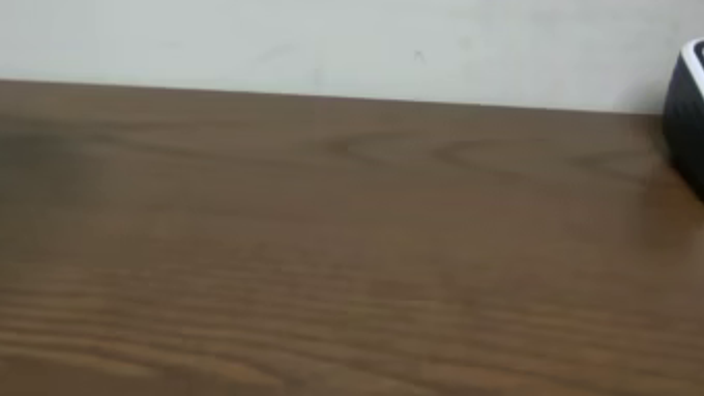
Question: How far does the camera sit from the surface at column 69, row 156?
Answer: About 20 in.

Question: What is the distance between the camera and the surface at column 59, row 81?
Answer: About 25 in.

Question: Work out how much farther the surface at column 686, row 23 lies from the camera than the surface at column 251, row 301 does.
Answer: About 8 in.

